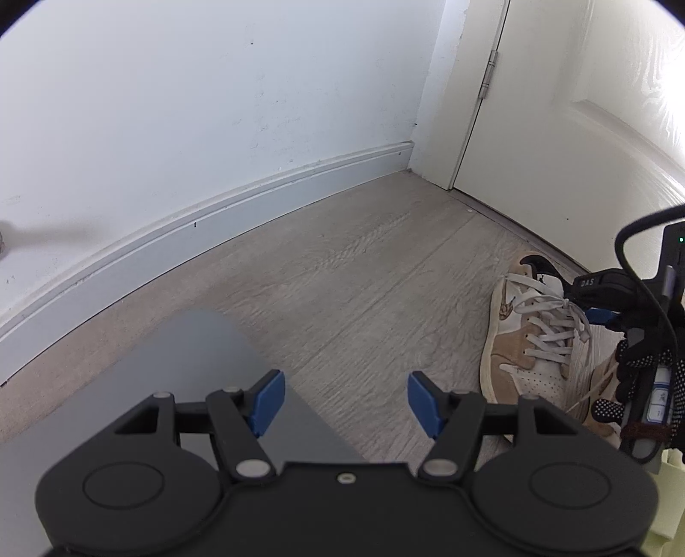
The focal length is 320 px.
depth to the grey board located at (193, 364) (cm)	24.8
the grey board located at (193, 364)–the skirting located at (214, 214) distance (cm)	18.0
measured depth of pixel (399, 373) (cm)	30.1
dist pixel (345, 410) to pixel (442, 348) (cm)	12.9
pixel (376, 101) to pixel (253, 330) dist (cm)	40.7
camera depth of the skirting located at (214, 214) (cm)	33.9
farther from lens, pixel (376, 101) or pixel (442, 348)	pixel (376, 101)
